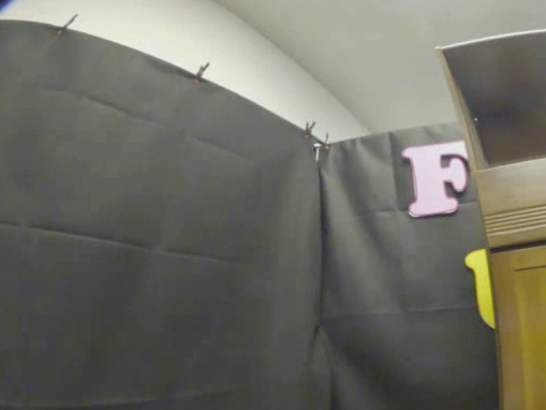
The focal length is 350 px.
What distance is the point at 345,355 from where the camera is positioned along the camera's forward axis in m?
1.012

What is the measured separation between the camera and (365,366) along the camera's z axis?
3.147ft

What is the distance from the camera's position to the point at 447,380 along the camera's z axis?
0.785 metres

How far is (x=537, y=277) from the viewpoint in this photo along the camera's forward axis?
0.347 meters

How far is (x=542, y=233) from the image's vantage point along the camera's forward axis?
0.363m
